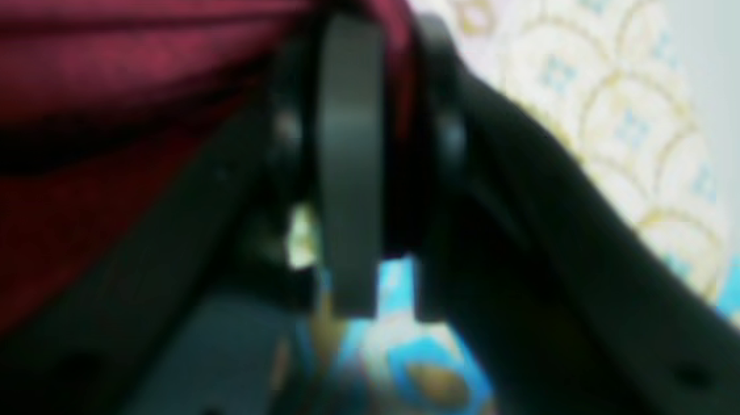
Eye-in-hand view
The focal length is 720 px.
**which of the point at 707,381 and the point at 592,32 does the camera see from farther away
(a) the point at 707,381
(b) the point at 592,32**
b

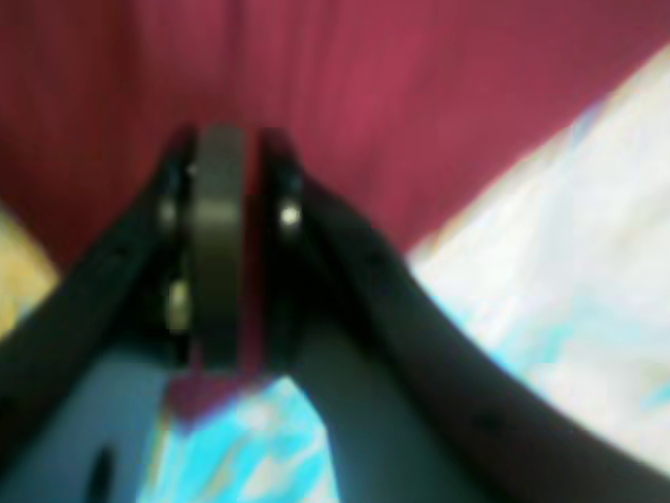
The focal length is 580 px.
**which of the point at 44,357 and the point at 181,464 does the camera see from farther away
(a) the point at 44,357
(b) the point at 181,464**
b

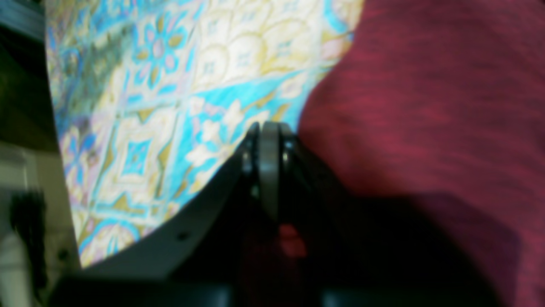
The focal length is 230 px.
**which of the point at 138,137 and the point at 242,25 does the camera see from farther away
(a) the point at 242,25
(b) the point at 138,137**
b

